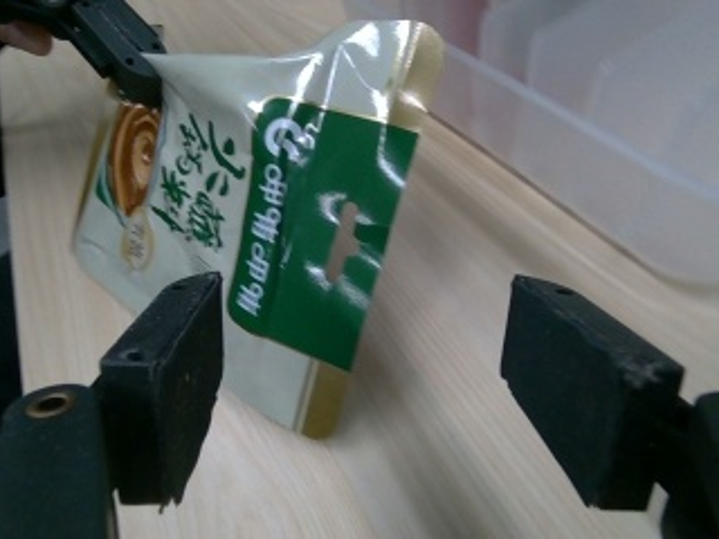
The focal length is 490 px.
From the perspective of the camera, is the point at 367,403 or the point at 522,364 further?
the point at 367,403

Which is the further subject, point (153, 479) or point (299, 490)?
point (299, 490)

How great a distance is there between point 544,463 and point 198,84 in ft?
0.530

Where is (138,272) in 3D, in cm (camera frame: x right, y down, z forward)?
(-9.7, 0.1, 20.7)

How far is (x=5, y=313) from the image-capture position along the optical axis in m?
0.283

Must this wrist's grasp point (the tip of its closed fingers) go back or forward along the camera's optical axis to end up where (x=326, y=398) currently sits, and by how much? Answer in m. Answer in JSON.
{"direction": "forward", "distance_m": 0.043}

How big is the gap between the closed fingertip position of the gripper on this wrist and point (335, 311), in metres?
0.037

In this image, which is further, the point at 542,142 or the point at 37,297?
the point at 37,297

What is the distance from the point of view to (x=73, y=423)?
0.190 ft

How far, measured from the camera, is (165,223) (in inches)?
7.46

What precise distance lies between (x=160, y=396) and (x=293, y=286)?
8.8cm

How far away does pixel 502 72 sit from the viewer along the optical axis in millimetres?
173

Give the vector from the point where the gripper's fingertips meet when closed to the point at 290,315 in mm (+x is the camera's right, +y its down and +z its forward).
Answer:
(-20, 8, 40)

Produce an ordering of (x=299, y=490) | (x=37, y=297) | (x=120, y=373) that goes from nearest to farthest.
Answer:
(x=120, y=373)
(x=299, y=490)
(x=37, y=297)

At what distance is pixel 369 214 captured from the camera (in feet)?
0.465

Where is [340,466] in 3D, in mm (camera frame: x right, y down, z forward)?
(-6, 63, 157)

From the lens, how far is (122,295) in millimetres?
215

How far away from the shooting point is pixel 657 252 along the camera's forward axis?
16.4 cm

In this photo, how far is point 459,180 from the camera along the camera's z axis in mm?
218

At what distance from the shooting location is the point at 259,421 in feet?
0.561

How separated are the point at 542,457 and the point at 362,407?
0.185ft

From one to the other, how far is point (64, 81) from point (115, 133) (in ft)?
0.696

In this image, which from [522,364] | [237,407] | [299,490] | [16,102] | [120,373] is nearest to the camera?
[120,373]

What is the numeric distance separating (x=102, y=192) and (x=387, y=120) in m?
0.154

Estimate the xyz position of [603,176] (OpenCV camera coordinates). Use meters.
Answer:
(0.076, -0.029, 0.160)

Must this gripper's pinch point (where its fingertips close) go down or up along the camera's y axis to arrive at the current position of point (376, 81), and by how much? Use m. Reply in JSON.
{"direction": "up", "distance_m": 0.059}

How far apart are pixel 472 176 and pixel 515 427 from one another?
0.361 feet
